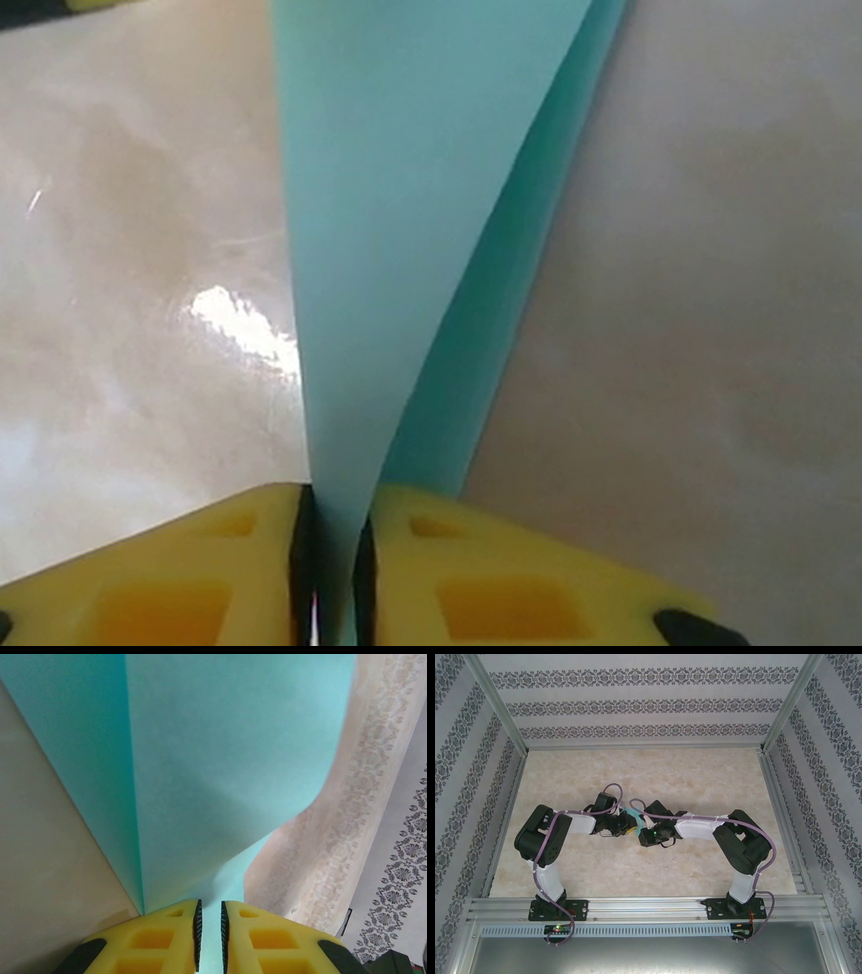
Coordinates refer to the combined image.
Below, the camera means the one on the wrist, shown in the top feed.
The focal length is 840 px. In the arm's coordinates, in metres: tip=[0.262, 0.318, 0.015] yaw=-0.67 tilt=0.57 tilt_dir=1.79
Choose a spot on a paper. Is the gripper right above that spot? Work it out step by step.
Paper: at (439, 114)
Going straight down, the gripper lands at: (337, 523)
Offset right in the picture ≈ 0.011 m
Offset up in the picture ≈ 0.046 m
Picture right, in the arm's axes = (cos(yaw), sin(yaw)) = (cos(-0.67), sin(-0.67)) = (0.784, -0.621)
Picture up, in the arm's axes = (-sin(yaw), cos(yaw)) = (0.621, 0.784)
Move = offset right × picture right + offset up × picture up = 0.011 × (0.784, -0.621) + 0.046 × (0.621, 0.784) = (0.037, 0.029) m
New position = tip + move = (0.262, 0.318) + (0.037, 0.029) = (0.299, 0.347) m
Distance to move = √(0.037² + 0.029²) = 0.047 m
Lined up (within 0.02 m)? 0.047 ≥ 0.02, so no
